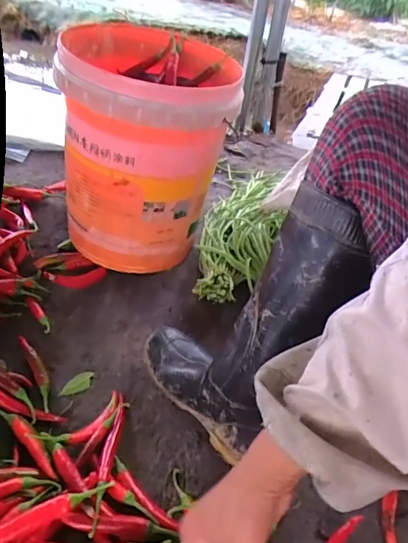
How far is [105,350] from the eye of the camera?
0.714 meters

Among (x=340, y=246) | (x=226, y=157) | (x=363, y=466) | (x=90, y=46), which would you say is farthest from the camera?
(x=226, y=157)

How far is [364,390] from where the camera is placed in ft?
1.056

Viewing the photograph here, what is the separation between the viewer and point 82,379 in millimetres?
672

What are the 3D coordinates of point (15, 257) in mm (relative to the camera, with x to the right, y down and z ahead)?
(-351, -27, 807)

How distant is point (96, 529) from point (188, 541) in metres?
0.190

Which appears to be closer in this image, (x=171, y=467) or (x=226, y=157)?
(x=171, y=467)

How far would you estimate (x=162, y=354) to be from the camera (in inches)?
26.01

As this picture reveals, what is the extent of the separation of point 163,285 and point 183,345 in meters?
0.195

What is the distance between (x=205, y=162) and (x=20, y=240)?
381mm

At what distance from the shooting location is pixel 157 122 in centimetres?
63.0

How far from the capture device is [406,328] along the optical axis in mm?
310

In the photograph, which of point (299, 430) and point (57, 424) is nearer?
point (299, 430)

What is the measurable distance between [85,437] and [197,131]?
47.0 centimetres

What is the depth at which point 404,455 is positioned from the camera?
0.322 meters

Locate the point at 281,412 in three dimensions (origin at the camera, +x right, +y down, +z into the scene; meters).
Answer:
(0.060, 0.110, 0.337)

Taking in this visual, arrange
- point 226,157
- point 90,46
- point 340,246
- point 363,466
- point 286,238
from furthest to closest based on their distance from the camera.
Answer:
point 226,157 → point 90,46 → point 286,238 → point 340,246 → point 363,466

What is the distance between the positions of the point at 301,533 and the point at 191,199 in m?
0.540

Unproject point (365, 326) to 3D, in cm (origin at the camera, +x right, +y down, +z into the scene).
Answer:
(12.2, 4.2, 32.9)

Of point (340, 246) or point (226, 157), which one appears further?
point (226, 157)

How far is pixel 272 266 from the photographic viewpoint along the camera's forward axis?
511 mm

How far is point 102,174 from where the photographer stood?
0.704 m

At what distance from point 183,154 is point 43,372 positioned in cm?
40.1
